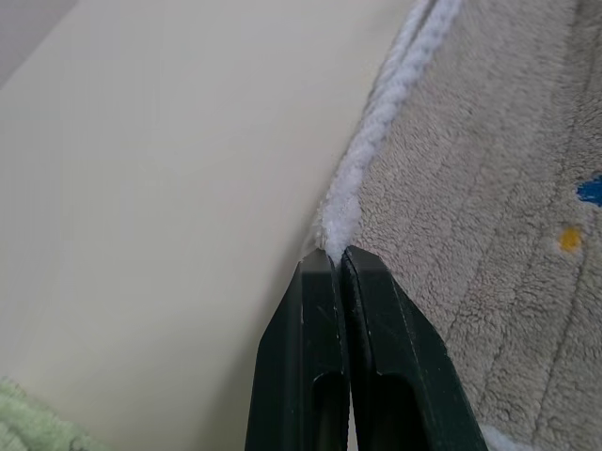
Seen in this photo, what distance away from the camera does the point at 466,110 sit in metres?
0.119

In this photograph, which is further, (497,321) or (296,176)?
(296,176)

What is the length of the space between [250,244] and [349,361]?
0.296 feet

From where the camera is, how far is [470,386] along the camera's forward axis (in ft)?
0.287

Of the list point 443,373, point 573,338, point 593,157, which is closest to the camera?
point 443,373

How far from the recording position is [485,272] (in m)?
0.099

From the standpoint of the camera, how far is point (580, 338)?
0.086m

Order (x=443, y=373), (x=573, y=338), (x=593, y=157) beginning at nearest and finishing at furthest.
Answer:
(x=443, y=373) → (x=573, y=338) → (x=593, y=157)

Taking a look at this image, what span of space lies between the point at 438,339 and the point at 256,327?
0.270 ft

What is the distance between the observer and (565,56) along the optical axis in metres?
0.125

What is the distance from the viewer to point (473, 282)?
98mm

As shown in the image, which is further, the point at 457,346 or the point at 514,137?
the point at 514,137

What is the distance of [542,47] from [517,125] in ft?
0.118

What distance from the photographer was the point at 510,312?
0.305 ft

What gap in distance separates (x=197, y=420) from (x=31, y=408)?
7.6 centimetres

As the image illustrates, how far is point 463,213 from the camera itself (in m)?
0.106

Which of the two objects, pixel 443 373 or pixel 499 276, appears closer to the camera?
pixel 443 373

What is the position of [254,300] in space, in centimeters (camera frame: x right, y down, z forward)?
(-1.7, 2.7, 13.8)

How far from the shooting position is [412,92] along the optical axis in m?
0.122

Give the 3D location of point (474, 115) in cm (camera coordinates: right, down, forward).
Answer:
(5.7, -3.6, 11.9)

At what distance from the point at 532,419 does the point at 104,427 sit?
14.0 centimetres

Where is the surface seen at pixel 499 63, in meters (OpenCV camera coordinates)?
(0.069, -0.057, 0.126)
